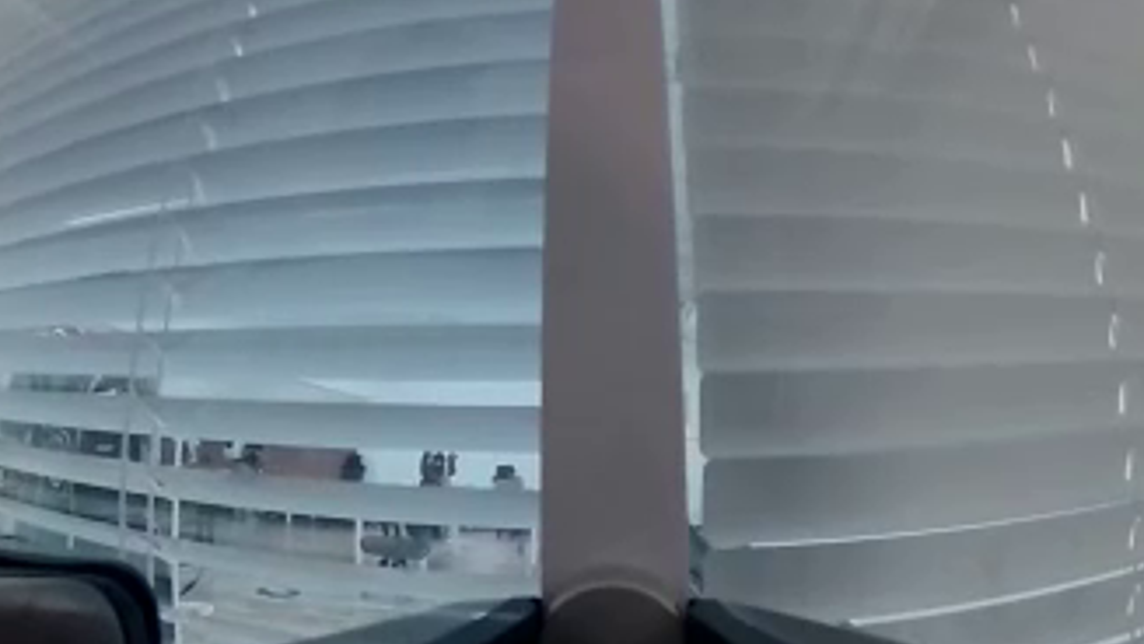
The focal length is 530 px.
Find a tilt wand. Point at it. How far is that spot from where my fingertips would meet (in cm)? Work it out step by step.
Where the fingertips would meet: at (577, 591), depth: about 10.7 cm
Tilt wand: at (617, 162), depth: about 11.7 cm
Forward = object depth - fingertip depth = 11.7 - 10.7 = 1.0 cm
Right of the fingertips: about 0.9 cm
Down from the fingertips: about -9.4 cm
Distance = sqrt(forward^2 + right^2 + down^2) = sqrt(1.0^2 + 0.9^2 + (-9.4)^2) = 9.5 cm
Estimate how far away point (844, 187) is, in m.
0.151
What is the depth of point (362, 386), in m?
0.155
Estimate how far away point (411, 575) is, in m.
0.143
